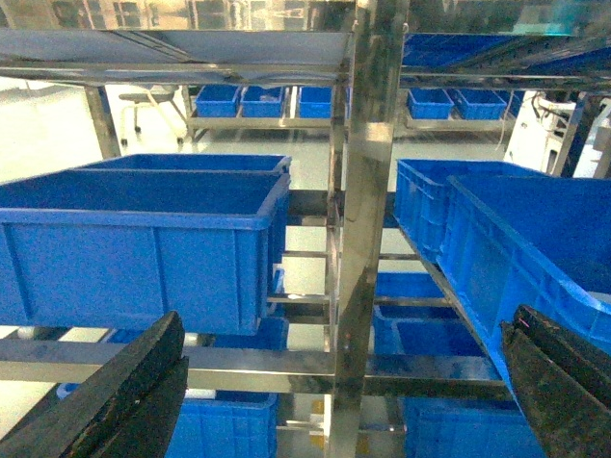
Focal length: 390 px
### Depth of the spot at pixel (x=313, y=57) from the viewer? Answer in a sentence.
Along the camera's viewing axis, the spot at pixel (x=313, y=57) is 48.0 cm out.

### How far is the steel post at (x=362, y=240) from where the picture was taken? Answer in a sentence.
Relative to the camera, the steel post at (x=362, y=240) sits at a depth of 38.1 cm.

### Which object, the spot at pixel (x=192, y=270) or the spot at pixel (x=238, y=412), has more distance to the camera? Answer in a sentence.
Ranking the spot at pixel (x=192, y=270) and the spot at pixel (x=238, y=412) by depth, the farther comes out as the spot at pixel (x=238, y=412).

